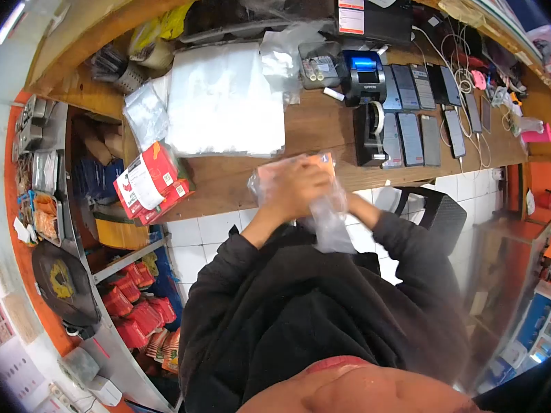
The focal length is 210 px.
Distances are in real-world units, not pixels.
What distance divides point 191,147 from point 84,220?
4.564 ft

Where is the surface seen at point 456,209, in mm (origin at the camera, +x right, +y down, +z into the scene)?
(1002, 25, 857)

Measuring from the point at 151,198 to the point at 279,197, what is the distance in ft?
0.987

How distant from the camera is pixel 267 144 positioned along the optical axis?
1.733 feet

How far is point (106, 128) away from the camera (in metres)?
0.964

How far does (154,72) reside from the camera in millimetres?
493

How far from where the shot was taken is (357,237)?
0.601 m

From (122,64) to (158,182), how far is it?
0.383 m

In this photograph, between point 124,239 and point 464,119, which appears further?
point 124,239

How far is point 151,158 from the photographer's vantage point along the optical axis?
0.423 metres

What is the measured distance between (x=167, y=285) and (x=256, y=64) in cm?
150.2

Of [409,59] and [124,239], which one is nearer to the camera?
[409,59]

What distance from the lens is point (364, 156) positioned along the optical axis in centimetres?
53.5

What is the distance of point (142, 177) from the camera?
41.9 cm

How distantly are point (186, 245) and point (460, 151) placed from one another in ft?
5.767

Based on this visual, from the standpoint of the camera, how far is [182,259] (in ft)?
4.813

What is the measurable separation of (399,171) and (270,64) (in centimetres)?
47.0

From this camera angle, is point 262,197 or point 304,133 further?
point 304,133

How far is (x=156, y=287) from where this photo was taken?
51.72 inches

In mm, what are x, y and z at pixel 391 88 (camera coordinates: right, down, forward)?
(351, -358, 500)

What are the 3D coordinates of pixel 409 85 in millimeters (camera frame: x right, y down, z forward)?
(428, -383, 494)
